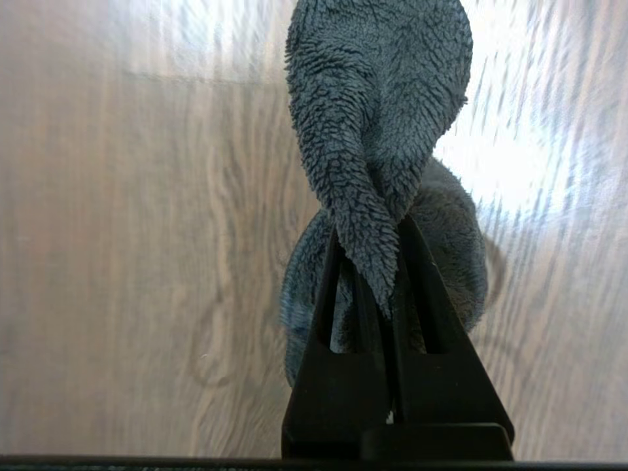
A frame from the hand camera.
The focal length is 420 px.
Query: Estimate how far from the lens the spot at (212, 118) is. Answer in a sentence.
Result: Measured from the camera, the spot at (212, 118) is 286 mm away.
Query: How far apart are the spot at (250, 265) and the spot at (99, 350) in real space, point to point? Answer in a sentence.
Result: A straight line from the spot at (250, 265) to the spot at (99, 350) would be 152 mm long.
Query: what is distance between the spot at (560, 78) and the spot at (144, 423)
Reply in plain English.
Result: Straight-line distance, the spot at (560, 78) to the spot at (144, 423): 397 mm.
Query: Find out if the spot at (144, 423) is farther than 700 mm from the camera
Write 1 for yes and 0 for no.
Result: 0
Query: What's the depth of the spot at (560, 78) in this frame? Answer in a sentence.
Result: The distance between the camera and the spot at (560, 78) comes out to 240 mm.
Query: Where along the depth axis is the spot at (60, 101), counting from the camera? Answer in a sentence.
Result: The distance from the camera to the spot at (60, 101) is 305 mm.
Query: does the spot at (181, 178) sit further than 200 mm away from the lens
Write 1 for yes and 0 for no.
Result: 1
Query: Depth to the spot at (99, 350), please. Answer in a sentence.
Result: Relative to the camera, the spot at (99, 350) sits at a depth of 346 mm.
